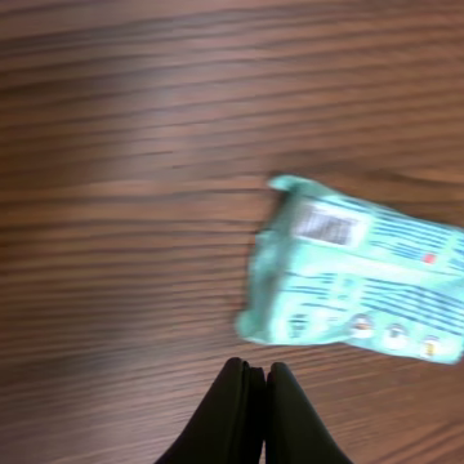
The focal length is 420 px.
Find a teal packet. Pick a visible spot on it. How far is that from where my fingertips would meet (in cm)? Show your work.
Where the fingertips would meet: at (252, 381), depth ≈ 9.5 cm
Teal packet: at (371, 276), depth ≈ 19.4 cm
Forward = object depth - fingertip depth = 19.4 - 9.5 = 9.9 cm
Right of the fingertips ≈ 5.4 cm
Down from the fingertips ≈ -1.4 cm
Total distance = sqrt(forward^2 + right^2 + down^2) = sqrt(9.9^2 + 5.4^2 + (-1.4)^2) = 11.4 cm
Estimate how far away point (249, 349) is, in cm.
20.9
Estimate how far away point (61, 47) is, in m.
0.15
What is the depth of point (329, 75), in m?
0.19
